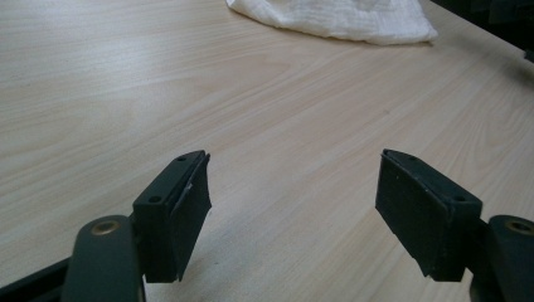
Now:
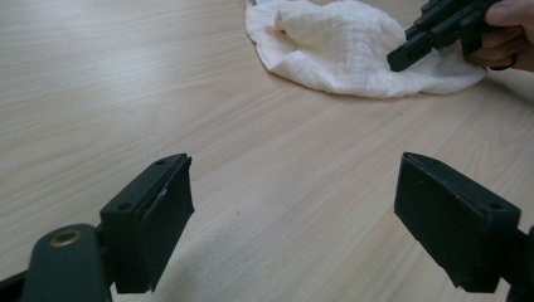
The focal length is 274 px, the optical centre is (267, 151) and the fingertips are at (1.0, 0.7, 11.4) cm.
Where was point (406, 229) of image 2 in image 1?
[385, 223]
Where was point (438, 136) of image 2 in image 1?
[425, 135]
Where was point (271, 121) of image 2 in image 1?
[253, 117]
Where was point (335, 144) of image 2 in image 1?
[318, 142]
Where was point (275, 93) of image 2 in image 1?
[259, 88]
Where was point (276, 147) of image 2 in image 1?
[256, 145]
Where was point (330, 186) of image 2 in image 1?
[310, 186]
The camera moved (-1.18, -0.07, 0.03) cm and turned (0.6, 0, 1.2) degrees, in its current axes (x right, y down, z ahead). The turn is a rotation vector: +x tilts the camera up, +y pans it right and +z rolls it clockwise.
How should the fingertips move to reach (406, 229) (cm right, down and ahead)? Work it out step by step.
In image 1: (385, 223)
Lens distortion: small
With the camera's turn undone = (385, 223) rotated by (-0.6, 0, -1.2) degrees = (387, 224)
Disparity in x = 387 - 406 = -19 px
Pixels from centre = 387 - 267 = 120 px
Depth = (focal length × move right - pixels from centre × move ahead) / disparity = (274 × (-1.18) - 120 × 0.03) / (-19) = (-323.32 - 3.6) / (-19) = -326.92 / (-19) = 17.2 cm
Right of the camera = (x - centre x) × depth / focal length = (406 - 267) × 17.2 / 274 = 8.7 cm
Down from the camera = (y - centre y) × depth / focal length = (229 - 151) × 17.2 / 274 = 4.9 cm
From the fingertips = (right, down, depth) - fingertips = (8.7, 4.9, 17.2) - (1.0, 0.7, 11.4) = (7.7, 4.2, 5.8) cm
Is that point where the fingertips would close? no
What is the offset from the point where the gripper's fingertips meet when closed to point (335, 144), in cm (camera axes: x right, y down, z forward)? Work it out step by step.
In image 1: (318, 142)
Lens distortion: small
With the camera's turn undone = (318, 142) rotated by (-0.6, 0, -1.2) degrees = (318, 144)
Disparity in x = 318 - 335 = -17 px
Pixels from centre = 318 - 267 = 51 px
Depth = (focal length × move right - pixels from centre × move ahead) / disparity = (274 × (-1.18) - 51 × 0.03) / (-17) = (-323.32 - 1.53) / (-17) = -324.85 / (-17) = 19.1 cm
Right of the camera = (x - centre x) × depth / focal length = (335 - 267) × 19.1 / 274 = 4.7 cm
Down from the camera = (y - centre y) × depth / focal length = (144 - 151) × 19.1 / 274 = -0.5 cm
From the fingertips = (right, down, depth) - fingertips = (4.7, -0.5, 19.1) - (1.0, 0.7, 11.4) = (3.7, -1.2, 7.7) cm
Is that point where the fingertips would close? no
